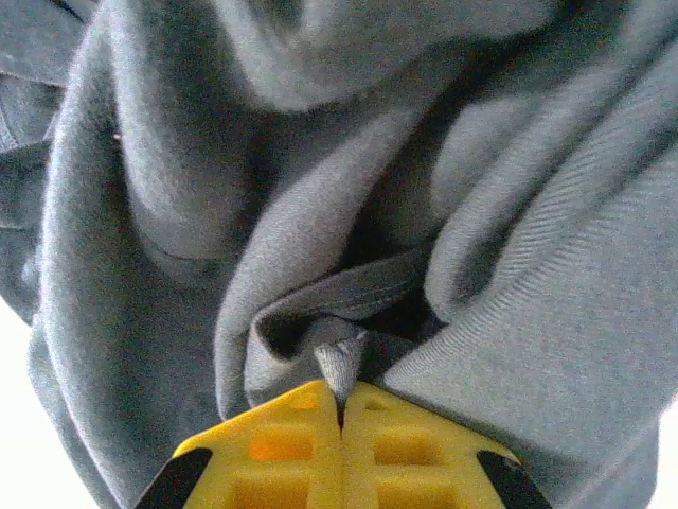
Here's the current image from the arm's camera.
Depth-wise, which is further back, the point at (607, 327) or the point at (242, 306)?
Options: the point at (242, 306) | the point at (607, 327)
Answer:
the point at (242, 306)
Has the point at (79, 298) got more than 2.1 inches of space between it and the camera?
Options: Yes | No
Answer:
Yes
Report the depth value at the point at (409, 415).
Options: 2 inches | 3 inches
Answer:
3 inches
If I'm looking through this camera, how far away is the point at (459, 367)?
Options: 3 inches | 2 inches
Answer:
3 inches
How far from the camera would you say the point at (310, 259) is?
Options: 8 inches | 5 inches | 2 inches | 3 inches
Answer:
3 inches
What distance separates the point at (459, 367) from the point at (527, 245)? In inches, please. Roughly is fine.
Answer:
1 inch
